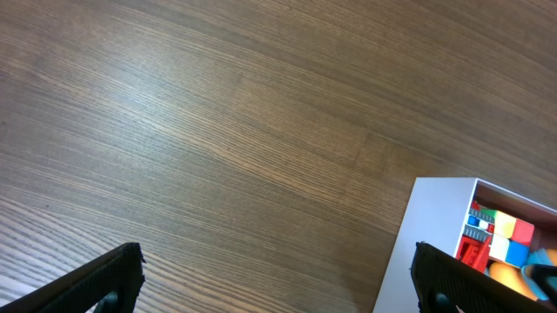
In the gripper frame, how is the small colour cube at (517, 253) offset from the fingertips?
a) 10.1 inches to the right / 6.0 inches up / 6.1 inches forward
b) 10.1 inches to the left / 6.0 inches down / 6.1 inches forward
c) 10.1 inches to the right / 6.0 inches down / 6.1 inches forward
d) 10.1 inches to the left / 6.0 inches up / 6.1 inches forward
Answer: c
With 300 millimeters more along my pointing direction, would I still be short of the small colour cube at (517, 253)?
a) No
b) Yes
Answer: a
